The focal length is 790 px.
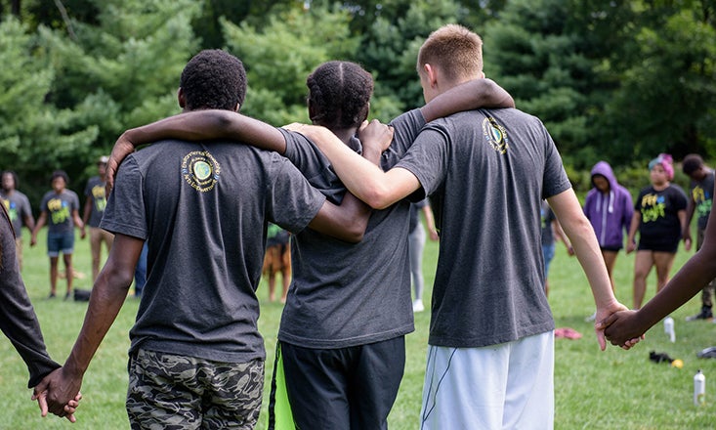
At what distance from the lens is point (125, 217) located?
3.07 metres

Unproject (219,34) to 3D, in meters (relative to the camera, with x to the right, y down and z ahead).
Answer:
(-6.87, -8.93, 39.34)

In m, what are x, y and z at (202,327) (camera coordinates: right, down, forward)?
(-0.62, 0.45, 3.16)

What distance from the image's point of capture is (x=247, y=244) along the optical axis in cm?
327

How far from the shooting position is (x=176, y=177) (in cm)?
309

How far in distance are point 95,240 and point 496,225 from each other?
1147cm

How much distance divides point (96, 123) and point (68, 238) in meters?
18.5

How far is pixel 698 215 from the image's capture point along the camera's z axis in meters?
11.1

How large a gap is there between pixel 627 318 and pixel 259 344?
5.77 feet

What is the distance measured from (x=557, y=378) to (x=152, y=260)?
5.39 metres

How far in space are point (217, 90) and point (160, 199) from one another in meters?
0.52

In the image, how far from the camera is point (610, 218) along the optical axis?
10891mm

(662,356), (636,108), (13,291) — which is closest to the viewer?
(13,291)

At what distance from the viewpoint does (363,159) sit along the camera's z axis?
328 centimetres

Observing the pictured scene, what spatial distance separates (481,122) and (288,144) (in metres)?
0.86

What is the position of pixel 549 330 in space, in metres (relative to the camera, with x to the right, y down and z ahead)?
(0.88, 0.53, 3.64)

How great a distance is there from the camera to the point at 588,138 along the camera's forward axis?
30.5m

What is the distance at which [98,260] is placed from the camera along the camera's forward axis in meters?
13.9

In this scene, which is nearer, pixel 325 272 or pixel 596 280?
pixel 325 272

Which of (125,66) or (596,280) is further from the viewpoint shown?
(125,66)

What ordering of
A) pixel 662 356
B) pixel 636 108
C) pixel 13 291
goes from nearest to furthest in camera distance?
pixel 13 291 < pixel 662 356 < pixel 636 108

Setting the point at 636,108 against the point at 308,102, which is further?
the point at 636,108

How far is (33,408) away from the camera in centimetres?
665
